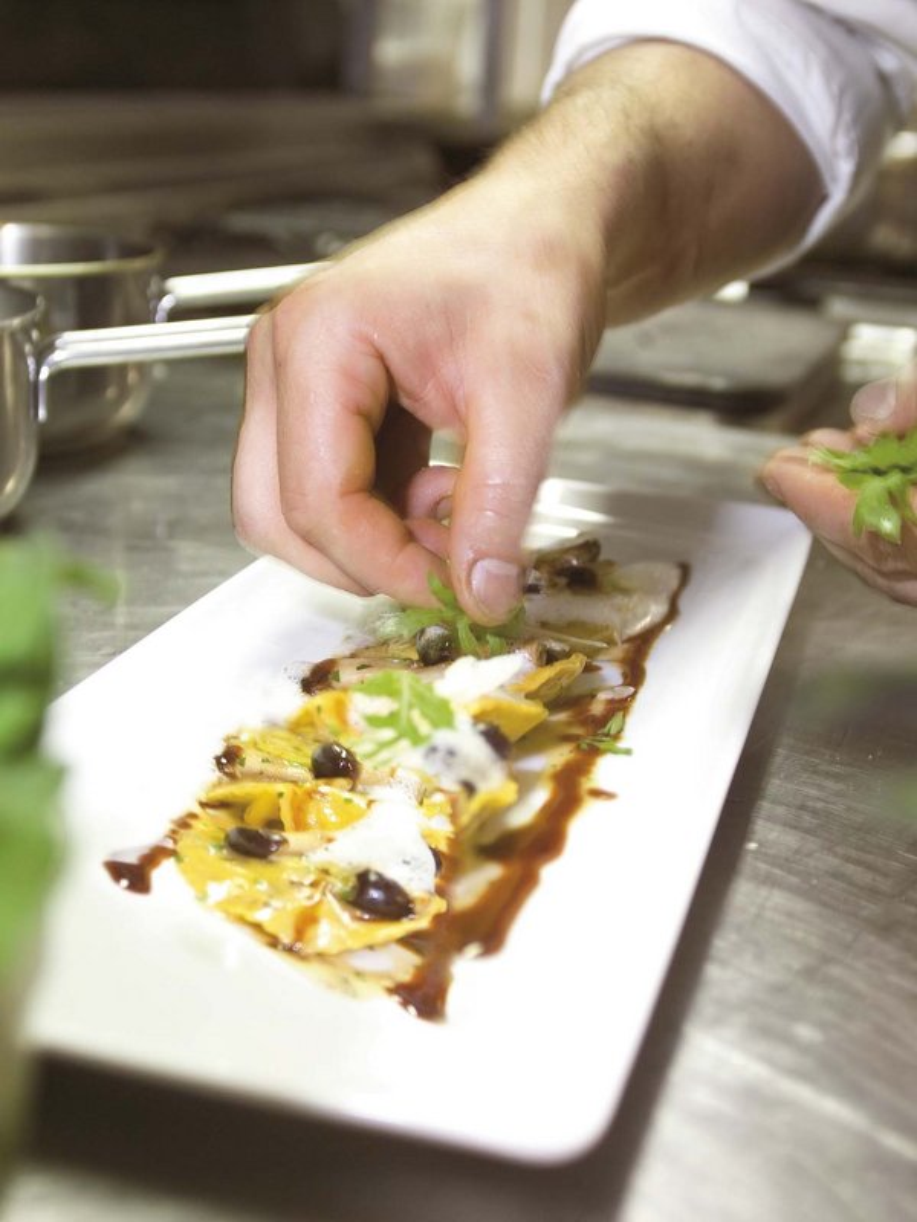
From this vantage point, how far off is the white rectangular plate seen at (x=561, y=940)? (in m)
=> 0.587
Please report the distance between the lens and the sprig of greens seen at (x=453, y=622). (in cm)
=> 73.8
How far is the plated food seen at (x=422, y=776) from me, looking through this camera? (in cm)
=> 65.6
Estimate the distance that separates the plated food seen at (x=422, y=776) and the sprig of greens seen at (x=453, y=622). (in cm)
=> 9.4
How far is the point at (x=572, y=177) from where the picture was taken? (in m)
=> 0.819
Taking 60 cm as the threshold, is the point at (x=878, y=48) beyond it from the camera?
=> Yes.
